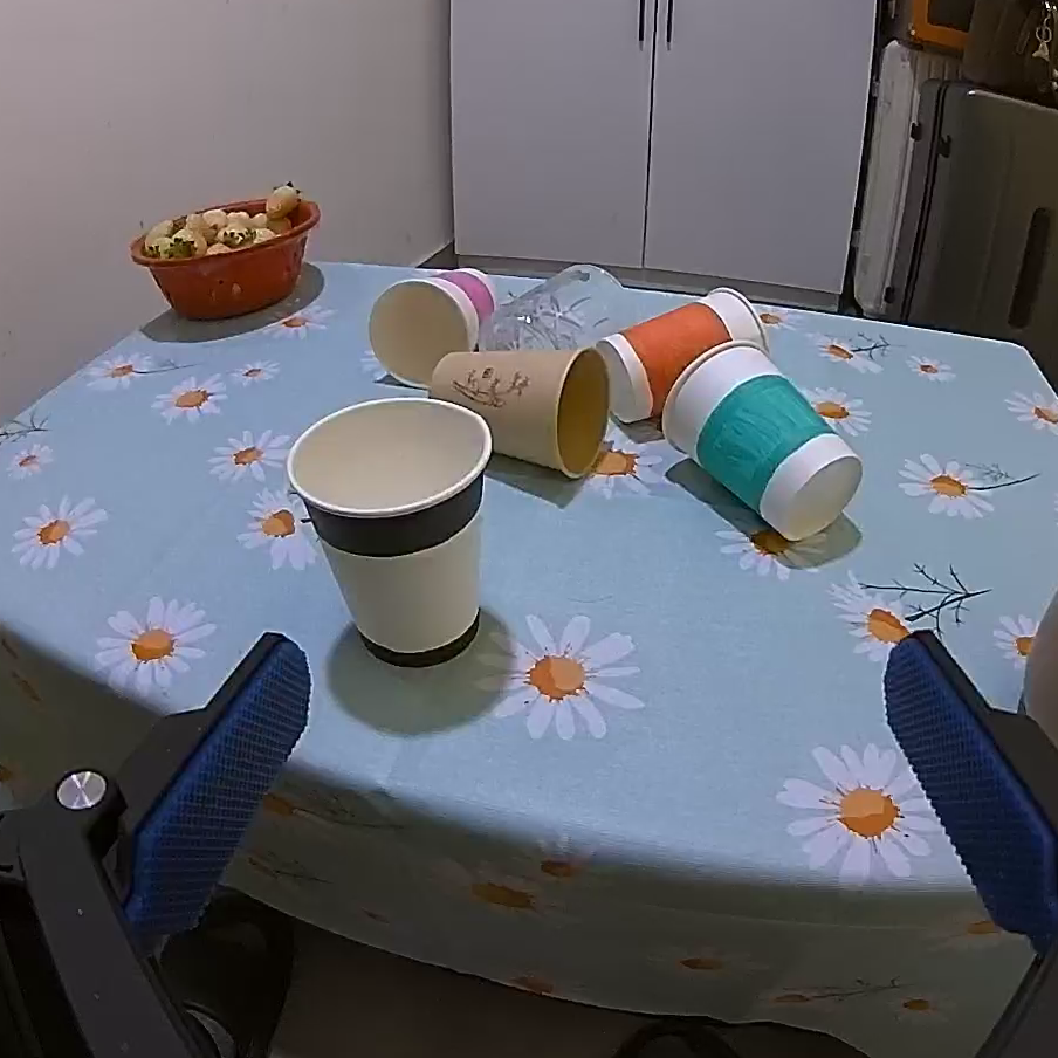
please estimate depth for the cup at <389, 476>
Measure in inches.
Somewhere near 10.9 inches.
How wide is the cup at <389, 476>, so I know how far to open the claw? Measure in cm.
It measures about 6.0 centimetres.
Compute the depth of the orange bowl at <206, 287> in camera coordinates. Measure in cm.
The orange bowl at <206, 287> sits about 53.9 centimetres away.
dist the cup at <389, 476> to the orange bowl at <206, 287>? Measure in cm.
That's roughly 38.8 centimetres.
